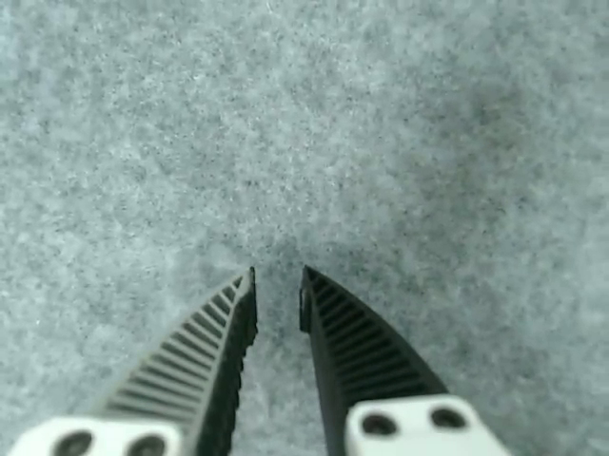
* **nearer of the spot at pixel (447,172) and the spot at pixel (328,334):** The spot at pixel (328,334).
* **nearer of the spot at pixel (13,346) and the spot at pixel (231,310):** The spot at pixel (231,310).
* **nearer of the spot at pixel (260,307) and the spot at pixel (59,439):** The spot at pixel (59,439).
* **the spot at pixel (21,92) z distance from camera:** 0.14 m.
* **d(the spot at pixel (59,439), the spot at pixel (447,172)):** 0.13 m.
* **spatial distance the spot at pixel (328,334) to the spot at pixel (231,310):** 0.03 m.
